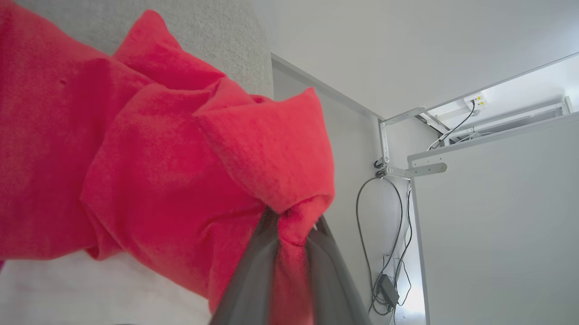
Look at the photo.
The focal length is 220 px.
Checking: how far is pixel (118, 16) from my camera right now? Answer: Maybe 17.3 centimeters.
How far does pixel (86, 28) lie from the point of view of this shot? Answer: Looks like 15.5 centimeters.
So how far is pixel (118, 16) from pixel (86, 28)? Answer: roughly 2.9 centimeters
